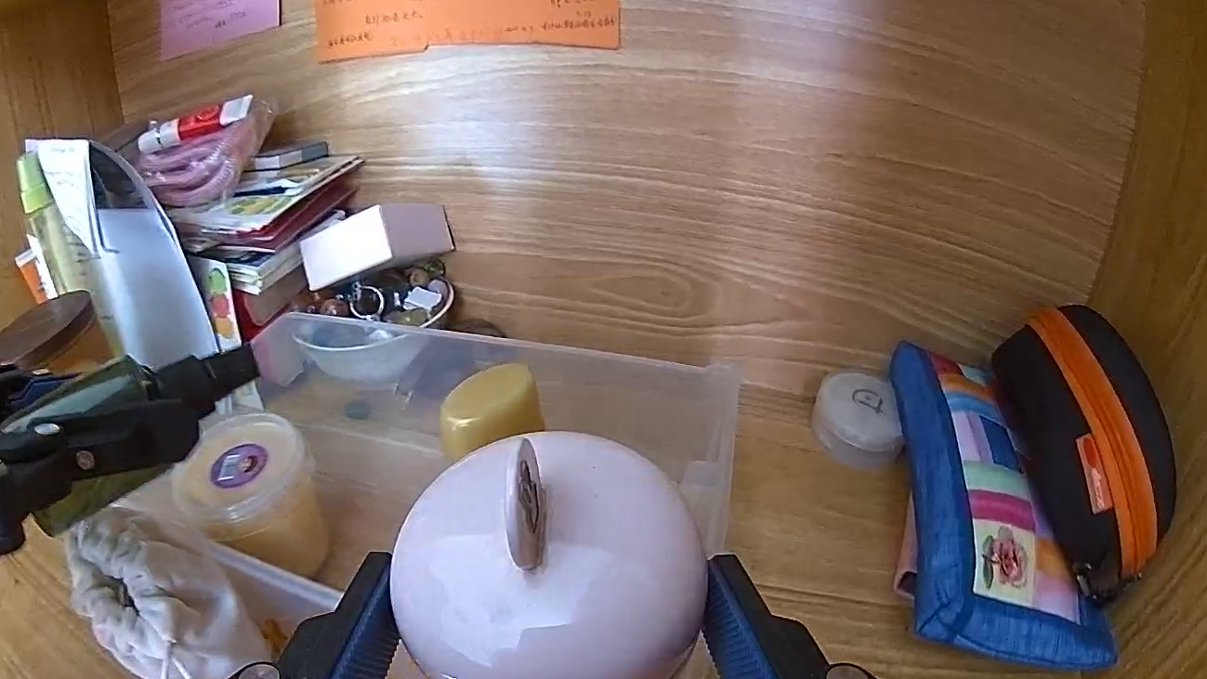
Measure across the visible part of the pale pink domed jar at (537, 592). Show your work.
Actual size ≈ 5.6 cm
Edges: (404, 646), (696, 529)
Size in pixels = √((696 − 404)² + (646 − 529)²) = 315 px
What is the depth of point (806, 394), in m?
0.355
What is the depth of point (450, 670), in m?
0.089
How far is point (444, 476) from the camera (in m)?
0.110
